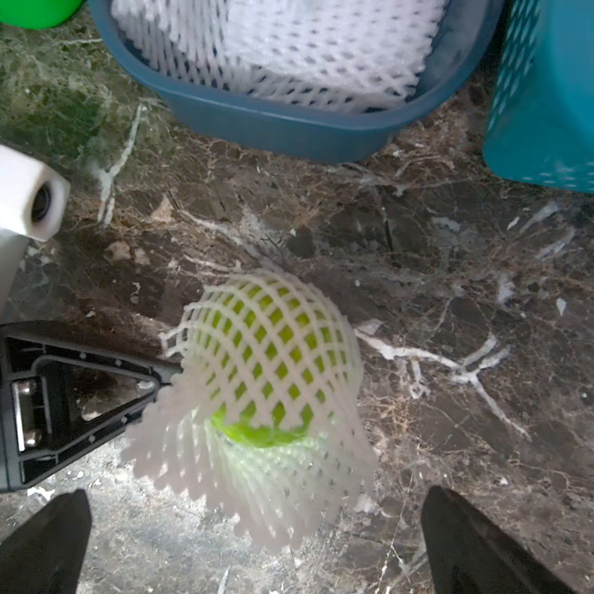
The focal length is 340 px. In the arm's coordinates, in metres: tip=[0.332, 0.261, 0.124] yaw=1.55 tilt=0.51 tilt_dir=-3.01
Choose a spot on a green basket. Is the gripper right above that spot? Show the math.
Green basket: at (35, 20)
Spot straight below the gripper: (267, 414)
Gap right in the image ≈ -0.132 m
Gap up in the image ≈ 0.209 m
Image right, in the arm's axes = (cos(yaw), sin(yaw)) = (cos(1.55), sin(1.55)) = (0.021, 1.000)
Image up, in the arm's axes = (-sin(yaw), cos(yaw)) = (-1.000, 0.021)
Move = gap right × image right + gap up × image up = -0.132 × (0.021, 1.000) + 0.209 × (-1.000, 0.021) = (-0.212, -0.128) m
Goal = tip + move = (0.332, 0.261) + (-0.212, -0.128) = (0.120, 0.133) m
Distance to move = √((-0.212)² + (-0.128)²) = 0.248 m
Lined up (within 0.02 m)? 0.248 ≥ 0.02, so no
